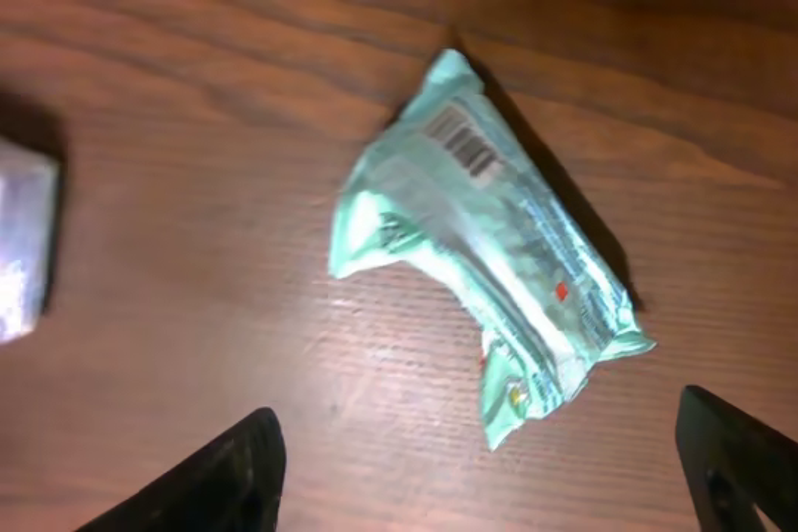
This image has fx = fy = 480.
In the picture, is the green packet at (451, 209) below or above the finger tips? above
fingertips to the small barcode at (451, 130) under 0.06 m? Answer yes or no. no
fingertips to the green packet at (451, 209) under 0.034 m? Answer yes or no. no
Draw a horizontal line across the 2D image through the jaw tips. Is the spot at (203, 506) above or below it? below
